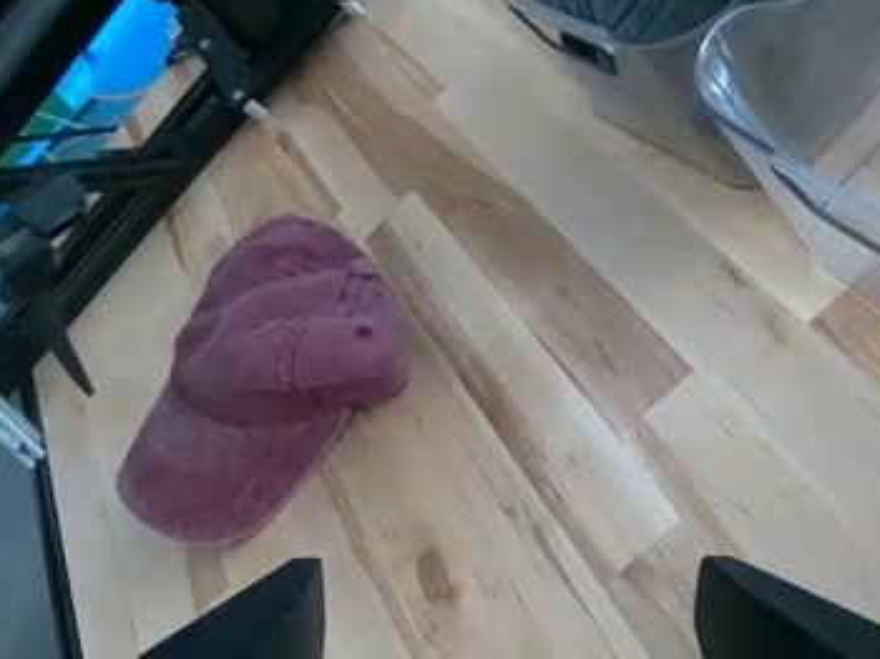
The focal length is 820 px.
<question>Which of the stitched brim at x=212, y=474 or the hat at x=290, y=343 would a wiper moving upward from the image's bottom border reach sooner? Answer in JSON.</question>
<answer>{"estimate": "the stitched brim"}</answer>
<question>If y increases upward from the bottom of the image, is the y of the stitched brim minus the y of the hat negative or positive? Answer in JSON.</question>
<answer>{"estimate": "negative"}</answer>
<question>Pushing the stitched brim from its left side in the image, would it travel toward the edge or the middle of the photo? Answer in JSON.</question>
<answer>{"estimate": "the middle"}</answer>
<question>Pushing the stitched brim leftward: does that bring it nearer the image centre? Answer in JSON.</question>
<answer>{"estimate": "no"}</answer>
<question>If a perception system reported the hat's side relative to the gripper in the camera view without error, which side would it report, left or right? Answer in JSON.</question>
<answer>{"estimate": "left"}</answer>
